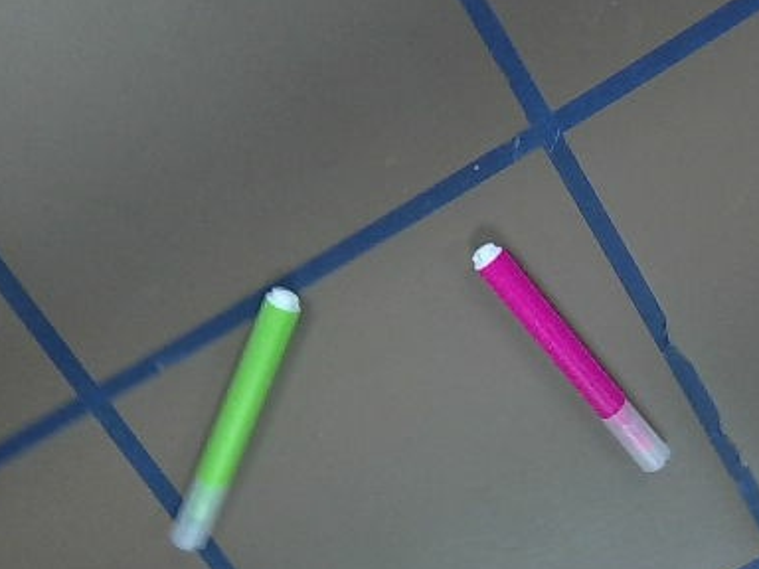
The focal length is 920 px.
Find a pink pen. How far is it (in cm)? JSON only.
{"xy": [499, 267], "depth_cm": 39.9}
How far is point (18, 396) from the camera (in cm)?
41.9
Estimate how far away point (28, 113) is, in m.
0.388
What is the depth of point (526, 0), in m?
0.383
